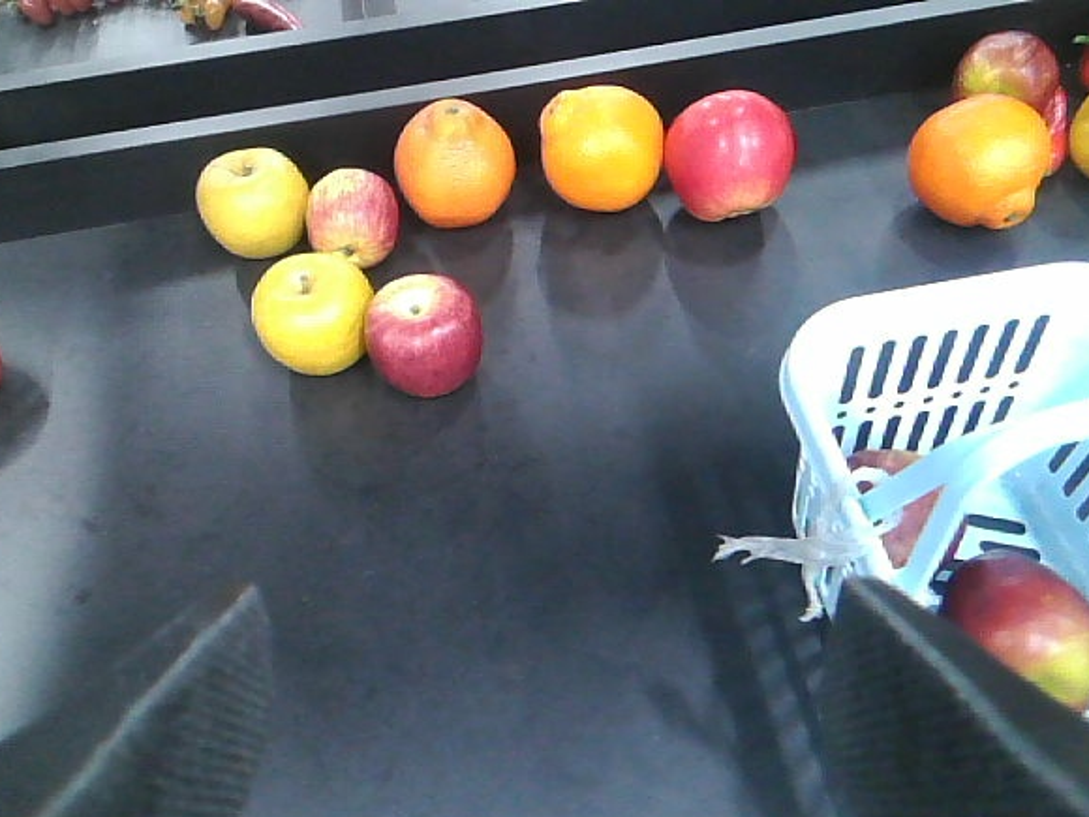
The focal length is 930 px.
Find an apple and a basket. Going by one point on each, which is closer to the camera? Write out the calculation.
Apple: pixel (733, 141), depth ≈ 65.3 cm
Basket: pixel (1012, 370), depth ≈ 50.8 cm
Depths: 50.8 < 65.3
Closer to the camera: basket
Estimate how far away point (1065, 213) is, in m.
0.701
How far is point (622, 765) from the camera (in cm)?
47.7
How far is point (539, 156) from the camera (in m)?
0.789
